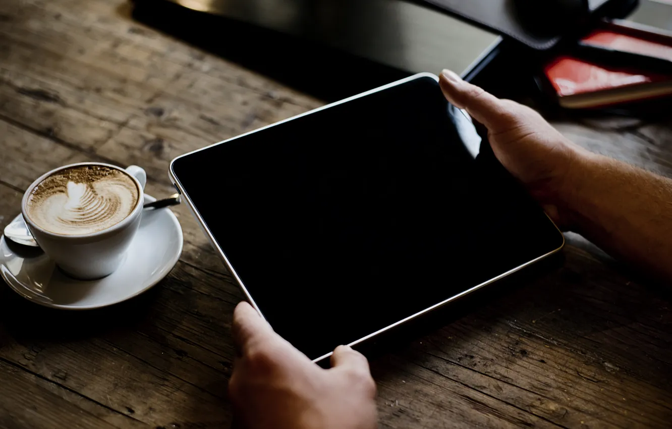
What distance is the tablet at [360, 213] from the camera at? 0.697 meters
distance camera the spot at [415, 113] 0.772 meters
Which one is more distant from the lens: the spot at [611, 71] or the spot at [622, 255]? the spot at [611, 71]
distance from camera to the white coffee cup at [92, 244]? 0.658 meters
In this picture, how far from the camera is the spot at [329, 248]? 0.672 meters
